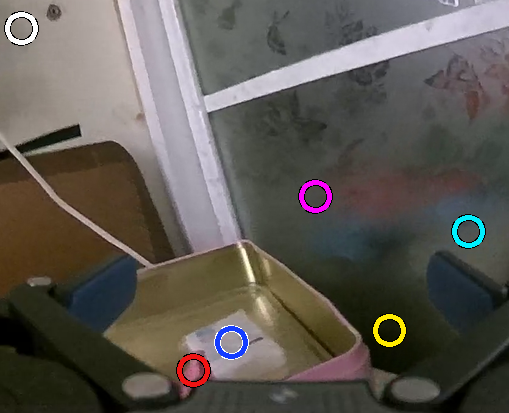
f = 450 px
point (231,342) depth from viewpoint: 0.359 m
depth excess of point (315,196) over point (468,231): 0.137 m
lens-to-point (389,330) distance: 0.462 m
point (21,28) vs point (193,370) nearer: point (193,370)
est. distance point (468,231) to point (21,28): 0.583 m
